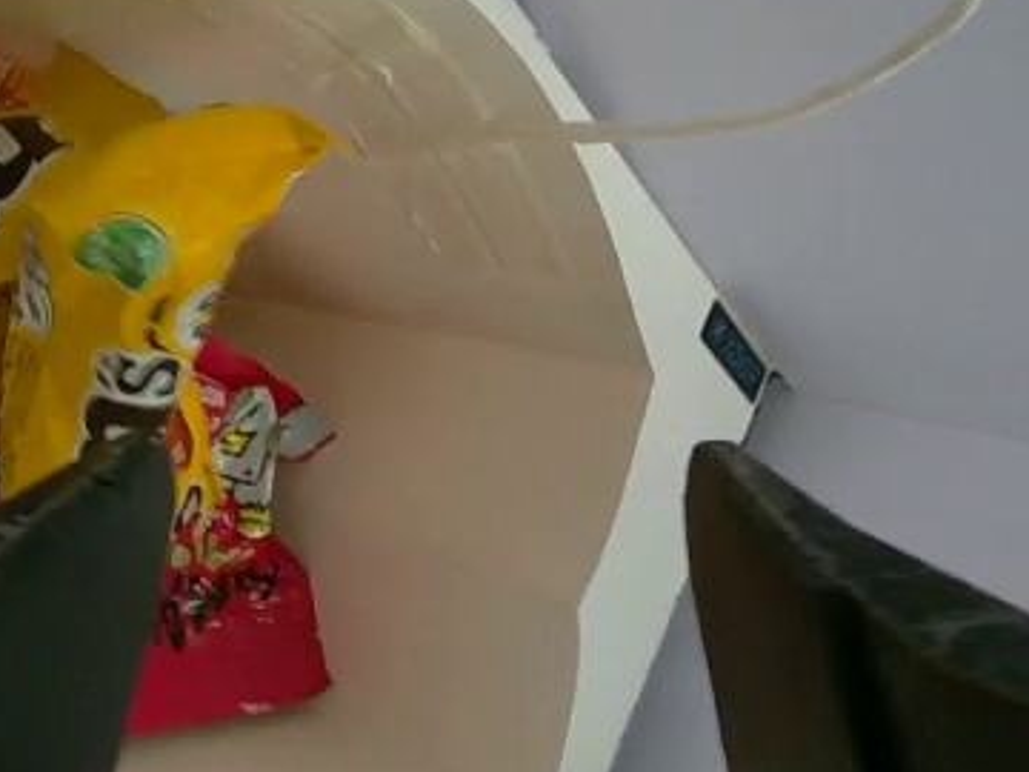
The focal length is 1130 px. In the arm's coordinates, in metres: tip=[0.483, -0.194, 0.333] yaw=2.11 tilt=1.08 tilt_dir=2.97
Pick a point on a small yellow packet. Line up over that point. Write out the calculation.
Small yellow packet: at (138, 224)
Where the gripper would land: (92, 385)
Offset right in the picture ≈ 0.002 m
Offset up in the picture ≈ 0.029 m
Picture right, in the arm's axes = (cos(yaw), sin(yaw)) = (cos(2.11), sin(2.11)) = (-0.513, 0.858)
Picture up, in the arm's axes = (-sin(yaw), cos(yaw)) = (-0.858, -0.513)
Move = offset right · picture right + offset up · picture up = 0.002 · (-0.513, 0.858) + 0.029 · (-0.858, -0.513) = (-0.026, -0.013) m
Target = tip + move = (0.483, -0.194) + (-0.026, -0.013) = (0.457, -0.207) m
Distance to move = √((-0.026)² + (-0.013)²) = 0.029 m
Lined up already (within 0.02 m)? 0.029 ≥ 0.02, so no
